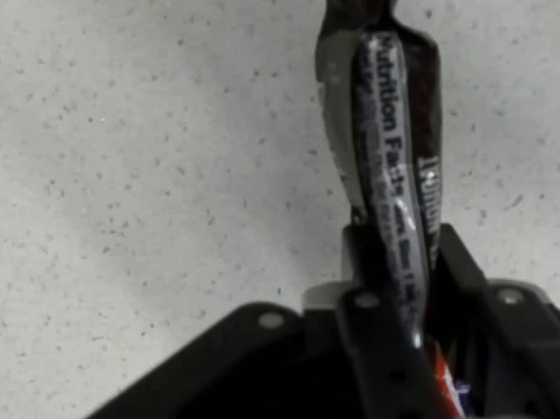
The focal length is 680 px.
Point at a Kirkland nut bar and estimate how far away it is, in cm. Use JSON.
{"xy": [376, 55], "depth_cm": 13.4}
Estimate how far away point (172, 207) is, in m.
0.25
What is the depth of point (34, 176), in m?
0.27
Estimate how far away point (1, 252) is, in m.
0.29
